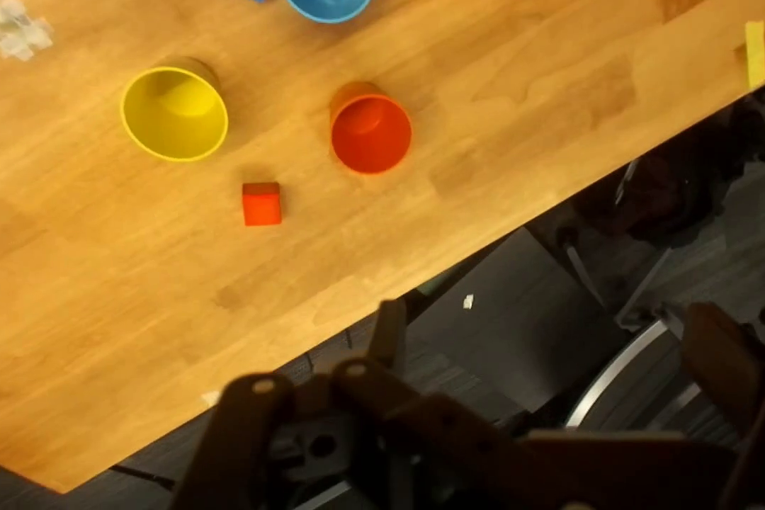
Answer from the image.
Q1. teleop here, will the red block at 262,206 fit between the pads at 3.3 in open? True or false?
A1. True.

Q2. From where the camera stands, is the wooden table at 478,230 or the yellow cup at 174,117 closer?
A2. yellow cup

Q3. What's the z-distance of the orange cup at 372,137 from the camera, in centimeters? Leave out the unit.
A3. 54.7

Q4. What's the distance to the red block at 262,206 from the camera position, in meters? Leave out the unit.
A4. 0.539

